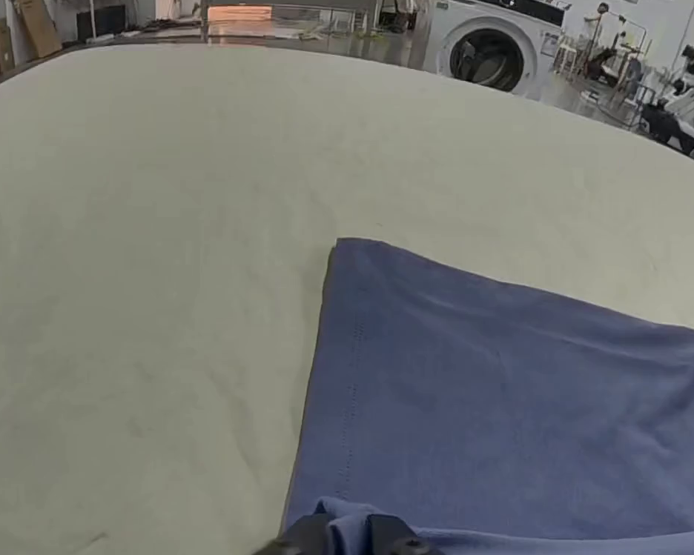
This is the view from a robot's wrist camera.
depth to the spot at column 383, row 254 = 257 mm
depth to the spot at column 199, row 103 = 471 mm
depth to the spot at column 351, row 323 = 213 mm
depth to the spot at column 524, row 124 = 593 mm
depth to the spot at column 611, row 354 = 212 mm
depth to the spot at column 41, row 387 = 161 mm
